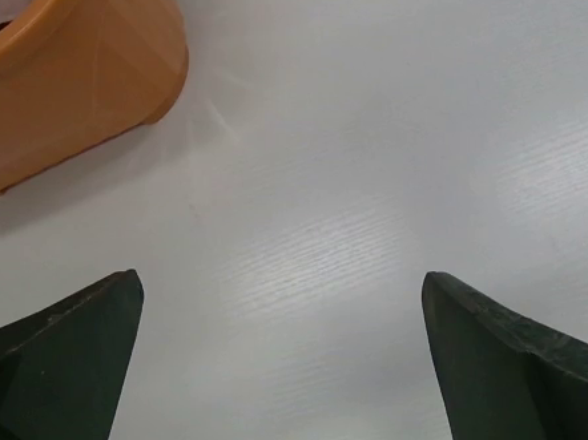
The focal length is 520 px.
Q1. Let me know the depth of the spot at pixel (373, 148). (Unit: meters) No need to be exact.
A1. 0.35 meters.

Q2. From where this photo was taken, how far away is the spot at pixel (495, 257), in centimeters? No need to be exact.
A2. 33 centimeters.

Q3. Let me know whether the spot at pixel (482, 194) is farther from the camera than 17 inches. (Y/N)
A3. N.

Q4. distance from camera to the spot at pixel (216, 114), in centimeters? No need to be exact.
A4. 38 centimeters.

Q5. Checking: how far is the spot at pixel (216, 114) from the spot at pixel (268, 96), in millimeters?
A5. 40 millimeters.

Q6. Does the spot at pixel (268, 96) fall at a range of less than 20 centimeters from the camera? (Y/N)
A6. N.

